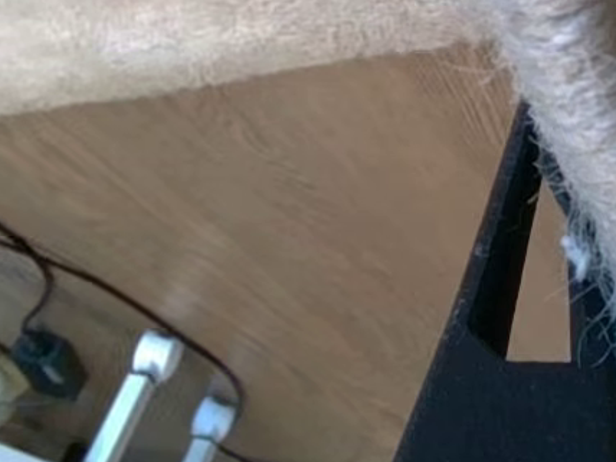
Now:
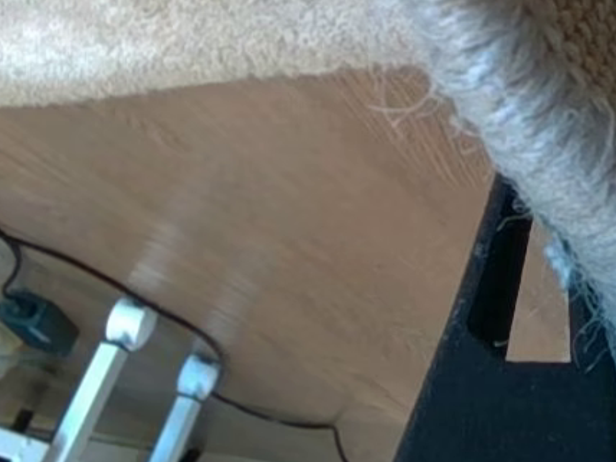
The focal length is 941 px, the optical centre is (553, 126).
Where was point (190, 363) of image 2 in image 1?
[206, 406]
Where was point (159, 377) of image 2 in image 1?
[164, 430]
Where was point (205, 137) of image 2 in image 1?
[289, 131]
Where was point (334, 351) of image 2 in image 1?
[366, 381]
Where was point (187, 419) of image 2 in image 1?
out of view
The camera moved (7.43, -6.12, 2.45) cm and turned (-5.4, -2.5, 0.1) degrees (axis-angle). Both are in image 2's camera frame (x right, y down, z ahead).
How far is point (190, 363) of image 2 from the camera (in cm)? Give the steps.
Same point in image 1: (206, 406)
Lens distortion: small
With the camera's turn undone = (206, 406) rotated by (5.4, 2.5, -0.1) degrees = (260, 309)
Shift in x = 260 − 190 = 70 px
Pixels from centre = 260 − 553 = -293 px
Depth = (focal length × move right − pixels from centre × move ahead) / shift = (941 × 7.43 − (-293) × 2.45) / 70 = (6991.63 − (-717.85)) / 70 = 7709.48 / 70 = 110.1 cm
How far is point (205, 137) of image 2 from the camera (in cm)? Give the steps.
Same point in image 1: (289, 131)
Lens distortion: small
With the camera's turn undone = (289, 131) rotated by (5.4, 2.5, -0.1) degrees = (332, 43)
Shift in x = 332 − 205 = 127 px
Pixels from centre = 332 − 553 = -221 px
Depth = (focal length × move right − pixels from centre × move ahead) / shift = (941 × 7.43 − (-221) × 2.45) / 127 = (6991.63 − (-541.45)) / 127 = 7533.08 / 127 = 59.3 cm
